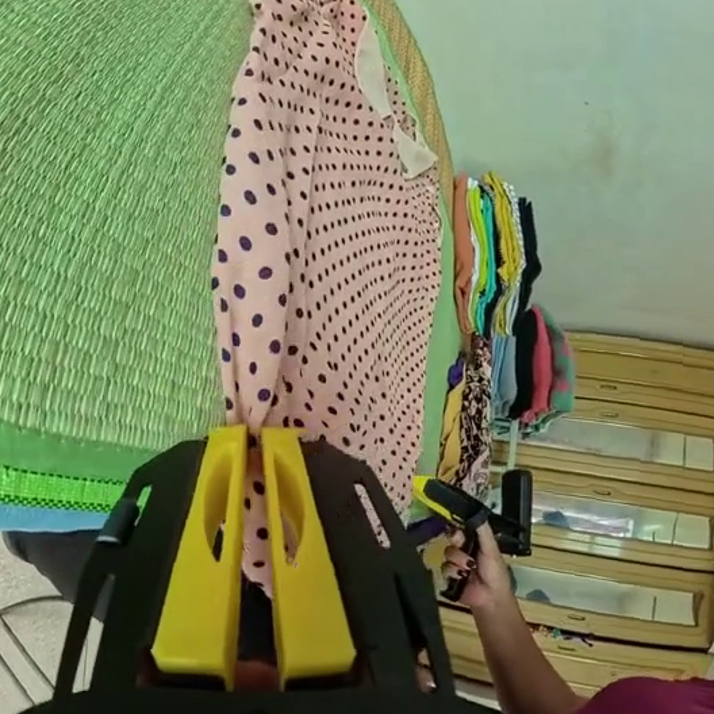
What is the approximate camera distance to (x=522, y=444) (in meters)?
2.868

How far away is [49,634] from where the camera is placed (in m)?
0.817

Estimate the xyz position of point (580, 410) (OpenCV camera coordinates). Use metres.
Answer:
(1.751, 0.315, 2.740)

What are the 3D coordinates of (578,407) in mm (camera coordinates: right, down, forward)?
(1729, 297, 2750)

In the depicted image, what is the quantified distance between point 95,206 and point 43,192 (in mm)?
43

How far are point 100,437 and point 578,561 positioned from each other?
3.287 meters

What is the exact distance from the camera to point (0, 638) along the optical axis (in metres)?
0.614

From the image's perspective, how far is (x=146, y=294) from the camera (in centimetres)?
27.7

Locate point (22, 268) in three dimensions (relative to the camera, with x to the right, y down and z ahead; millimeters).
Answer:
(-199, -69, 174)

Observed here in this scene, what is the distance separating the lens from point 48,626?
0.823 m

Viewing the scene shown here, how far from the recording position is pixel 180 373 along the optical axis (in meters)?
0.311

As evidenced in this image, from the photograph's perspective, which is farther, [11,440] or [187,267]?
[187,267]

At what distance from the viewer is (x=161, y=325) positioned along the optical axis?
0.291m

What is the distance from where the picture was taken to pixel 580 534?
2.517 m

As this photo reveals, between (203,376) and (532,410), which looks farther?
(532,410)

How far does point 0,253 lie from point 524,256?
5.191 ft

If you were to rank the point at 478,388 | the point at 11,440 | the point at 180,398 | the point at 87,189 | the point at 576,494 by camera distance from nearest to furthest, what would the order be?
the point at 11,440, the point at 87,189, the point at 180,398, the point at 478,388, the point at 576,494

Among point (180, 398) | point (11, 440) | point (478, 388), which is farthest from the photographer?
point (478, 388)

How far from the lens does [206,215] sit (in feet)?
1.142

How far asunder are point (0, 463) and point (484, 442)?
1.749m

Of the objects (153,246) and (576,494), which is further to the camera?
(576,494)

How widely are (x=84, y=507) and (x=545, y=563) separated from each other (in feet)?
10.567

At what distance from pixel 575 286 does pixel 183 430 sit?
2744 millimetres
